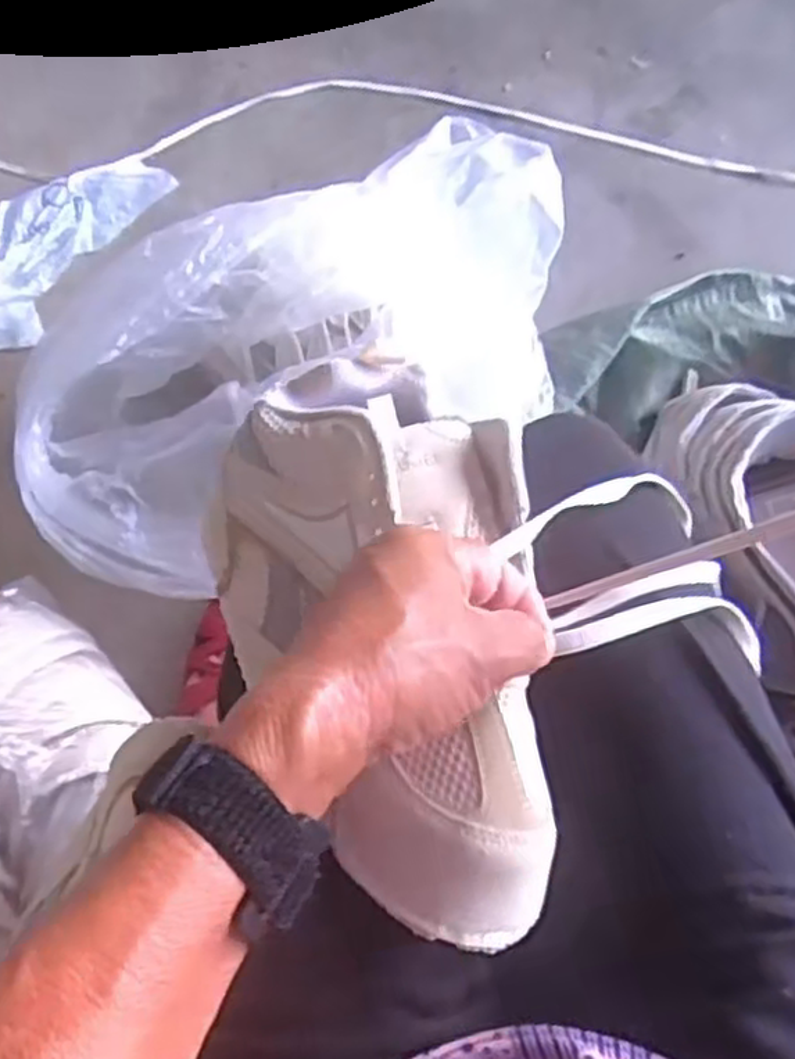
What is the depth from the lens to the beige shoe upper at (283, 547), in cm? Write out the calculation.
Opposite edges: (350, 363), (395, 919)
Actual size across the view: about 22.1 cm
Apparent size = sqrt((395 - 350)^2 + (919 - 363)^2) = 558 px
Focal length: about 900 px
Distance = focal length * actual size / apparent size = 900 * 22.1 / 558 = 35.6 cm
